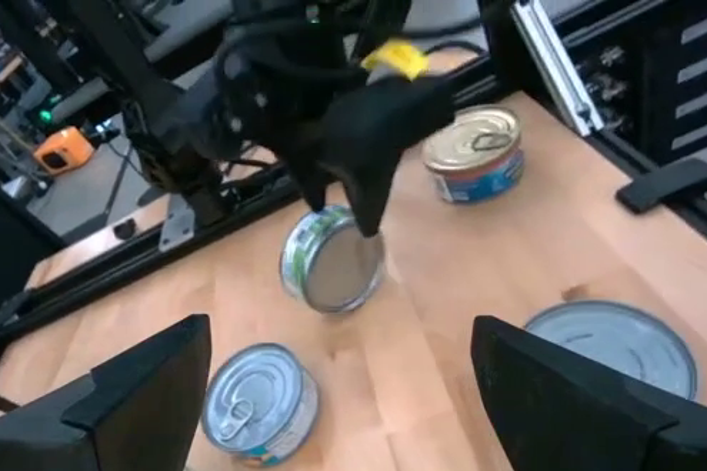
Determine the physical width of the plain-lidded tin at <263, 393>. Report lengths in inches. Close to 3.2 in.
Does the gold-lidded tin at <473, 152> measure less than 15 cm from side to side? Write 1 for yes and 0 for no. 1
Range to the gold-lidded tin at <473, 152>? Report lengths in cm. Maybe 39.2 cm.
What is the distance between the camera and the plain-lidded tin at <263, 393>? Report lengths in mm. 339 mm or so.
